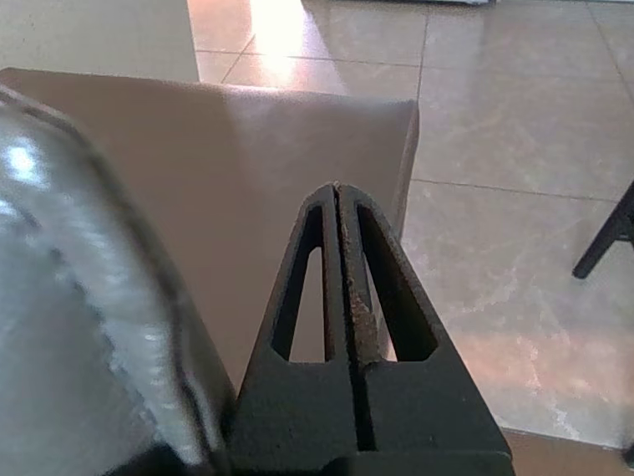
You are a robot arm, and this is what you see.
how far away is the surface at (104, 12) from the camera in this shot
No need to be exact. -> Roughly 0.83 metres.
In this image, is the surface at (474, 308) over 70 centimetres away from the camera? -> Yes.
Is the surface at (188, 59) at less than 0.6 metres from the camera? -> No.
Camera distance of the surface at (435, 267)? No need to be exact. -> Roughly 1.11 metres.
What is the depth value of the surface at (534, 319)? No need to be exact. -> Roughly 1.02 metres.
